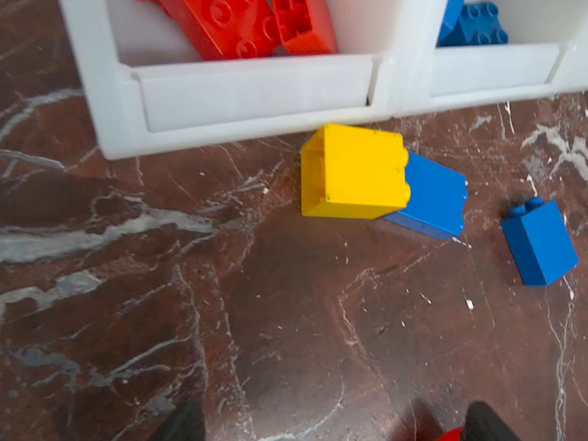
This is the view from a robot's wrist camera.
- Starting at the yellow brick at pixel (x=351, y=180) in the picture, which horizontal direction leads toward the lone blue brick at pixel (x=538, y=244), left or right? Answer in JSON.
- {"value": "right"}
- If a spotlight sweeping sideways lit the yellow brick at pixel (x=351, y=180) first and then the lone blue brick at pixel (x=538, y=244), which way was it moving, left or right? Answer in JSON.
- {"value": "right"}
